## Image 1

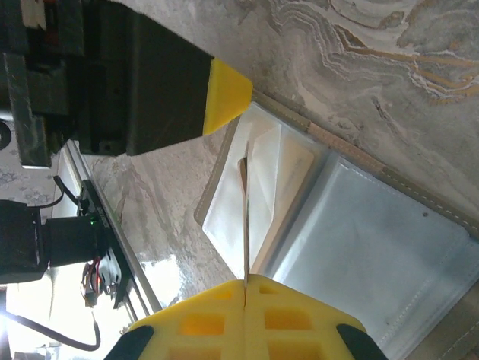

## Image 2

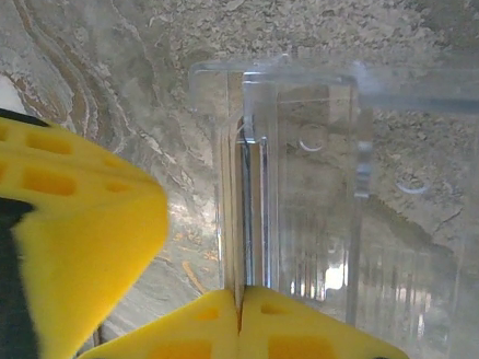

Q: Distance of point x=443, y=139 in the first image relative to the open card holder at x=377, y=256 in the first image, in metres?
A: Approx. 0.052 metres.
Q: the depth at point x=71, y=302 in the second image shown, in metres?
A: Approx. 0.081 metres.
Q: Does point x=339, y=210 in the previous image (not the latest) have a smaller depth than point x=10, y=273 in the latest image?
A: No.
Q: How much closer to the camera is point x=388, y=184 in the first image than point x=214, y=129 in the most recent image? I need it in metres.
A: 0.023 metres.
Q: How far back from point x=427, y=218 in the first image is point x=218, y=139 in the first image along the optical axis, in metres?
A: Approx. 0.102 metres.
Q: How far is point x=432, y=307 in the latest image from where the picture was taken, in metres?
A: Approx. 0.135 metres.
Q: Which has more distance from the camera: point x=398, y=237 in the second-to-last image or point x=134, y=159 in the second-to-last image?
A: Point x=134, y=159 in the second-to-last image.
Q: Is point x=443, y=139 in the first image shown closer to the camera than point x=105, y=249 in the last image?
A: No.
